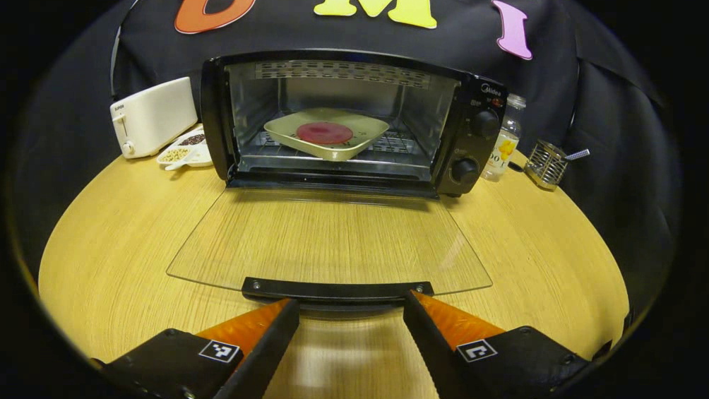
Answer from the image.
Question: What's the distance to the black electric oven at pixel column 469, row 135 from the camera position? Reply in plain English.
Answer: The camera is separated from the black electric oven at pixel column 469, row 135 by 21.2cm.

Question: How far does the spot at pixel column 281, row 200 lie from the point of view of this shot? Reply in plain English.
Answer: The distance between the lens and the spot at pixel column 281, row 200 is 26.1cm.

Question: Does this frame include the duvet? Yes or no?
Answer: no

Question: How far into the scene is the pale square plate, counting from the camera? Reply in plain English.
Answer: The pale square plate appears at a camera distance of 27.8cm.

